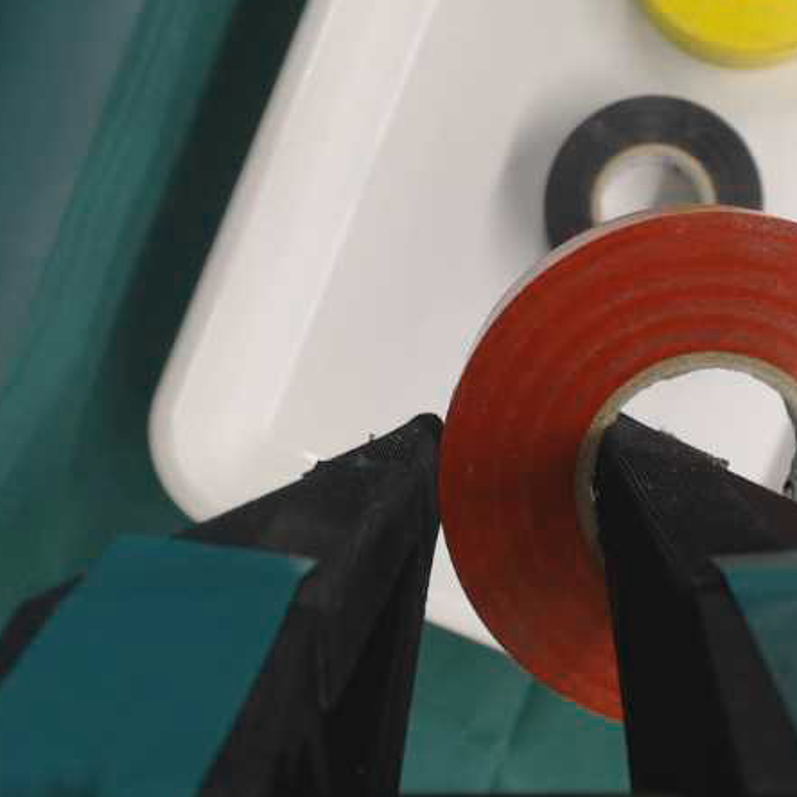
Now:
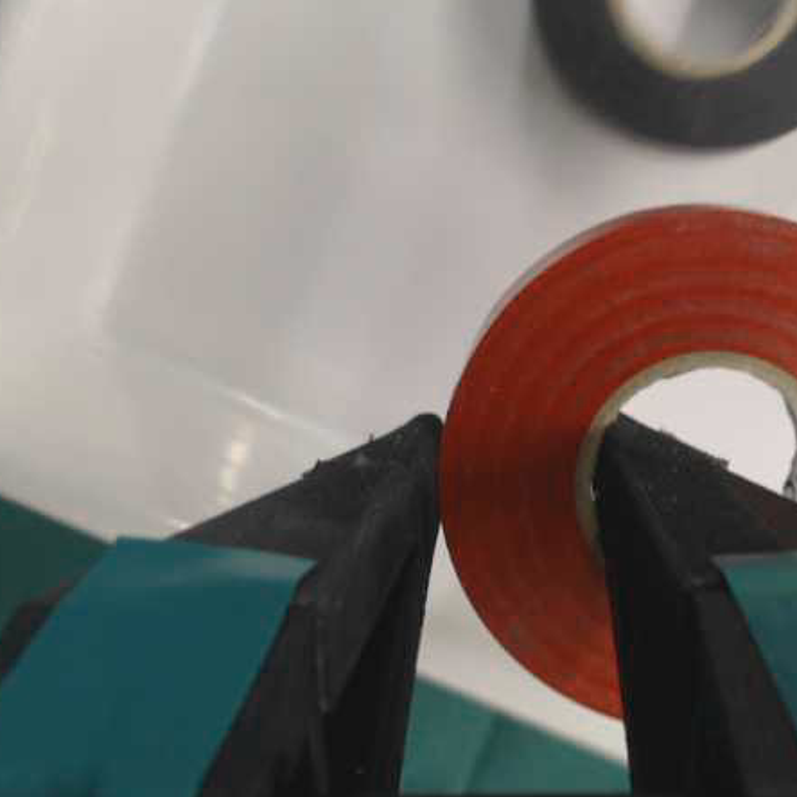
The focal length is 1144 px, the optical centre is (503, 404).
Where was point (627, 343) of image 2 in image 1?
moved
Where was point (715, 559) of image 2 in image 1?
on the gripper
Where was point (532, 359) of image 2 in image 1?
moved
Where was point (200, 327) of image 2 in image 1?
[329, 438]
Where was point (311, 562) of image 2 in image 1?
on the gripper
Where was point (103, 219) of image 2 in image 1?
[270, 371]
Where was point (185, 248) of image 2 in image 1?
[320, 388]
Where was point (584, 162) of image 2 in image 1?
hidden
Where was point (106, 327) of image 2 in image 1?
[270, 439]
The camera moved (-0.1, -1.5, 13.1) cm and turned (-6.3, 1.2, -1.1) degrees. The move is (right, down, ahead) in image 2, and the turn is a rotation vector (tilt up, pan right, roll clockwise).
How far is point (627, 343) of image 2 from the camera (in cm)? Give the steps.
In image 1: it moved, so can't triangulate
Estimated depth: about 13.7 cm
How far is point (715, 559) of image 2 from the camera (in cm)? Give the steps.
In image 1: it moves with the camera, so can't triangulate
Estimated depth: about 9.2 cm
